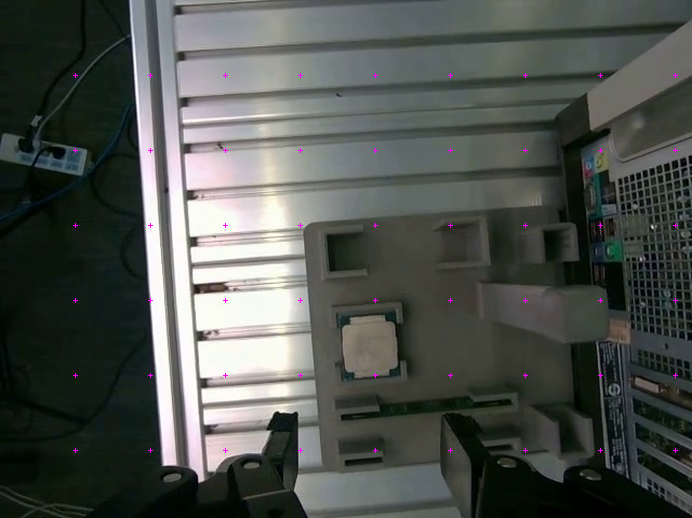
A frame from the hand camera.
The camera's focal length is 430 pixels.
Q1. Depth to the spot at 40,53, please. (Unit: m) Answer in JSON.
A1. {"answer_m": 1.160}

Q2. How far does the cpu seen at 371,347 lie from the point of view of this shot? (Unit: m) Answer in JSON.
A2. {"answer_m": 0.341}

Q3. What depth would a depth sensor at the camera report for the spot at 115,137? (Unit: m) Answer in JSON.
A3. {"answer_m": 1.161}

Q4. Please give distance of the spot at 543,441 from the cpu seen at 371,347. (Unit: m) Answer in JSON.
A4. {"answer_m": 0.156}

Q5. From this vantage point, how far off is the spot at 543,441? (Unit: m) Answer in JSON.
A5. {"answer_m": 0.336}

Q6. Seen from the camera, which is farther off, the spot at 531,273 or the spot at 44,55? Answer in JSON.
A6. {"answer": "spot at 44,55"}

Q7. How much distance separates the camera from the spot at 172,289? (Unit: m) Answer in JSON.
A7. {"answer_m": 0.361}

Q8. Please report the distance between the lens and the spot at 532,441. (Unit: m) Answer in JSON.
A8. {"answer_m": 0.349}

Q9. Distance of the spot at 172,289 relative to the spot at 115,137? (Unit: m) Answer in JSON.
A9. {"answer_m": 1.004}

